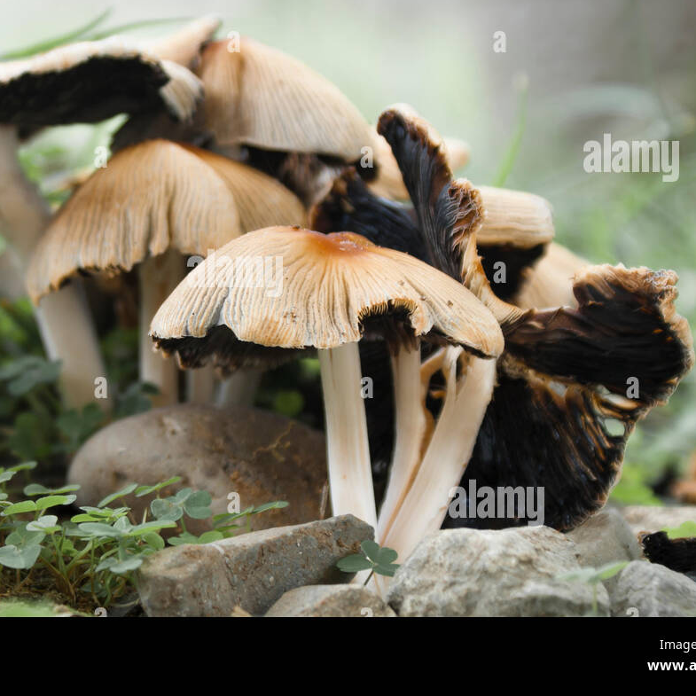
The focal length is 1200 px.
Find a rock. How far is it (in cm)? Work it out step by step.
Position in the image: (210, 460)
Edges: (78, 453), (325, 469)
Size in the image = sqrt((325 - 78)^2 + (469 - 453)^2) = 248 px
Actual size ≈ 2.9 cm
Depth = focal length * actual size / size in the image = 1200 * 2.9 / 248 = 14.0 cm
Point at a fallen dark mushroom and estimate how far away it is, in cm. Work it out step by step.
Position in the image: (549, 354)
Edges: (403, 108), (614, 478)
Size in the image = sqrt((614 - 403)^2 + (478 - 108)^2) = 426 px
Actual size ≈ 4.7 cm
Depth = focal length * actual size / size in the image = 1200 * 4.7 / 426 = 13.2 cm
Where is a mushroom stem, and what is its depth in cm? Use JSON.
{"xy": [23, 238], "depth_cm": 16.1}
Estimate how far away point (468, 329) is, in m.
0.115
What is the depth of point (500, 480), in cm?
14.1
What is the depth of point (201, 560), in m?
0.112
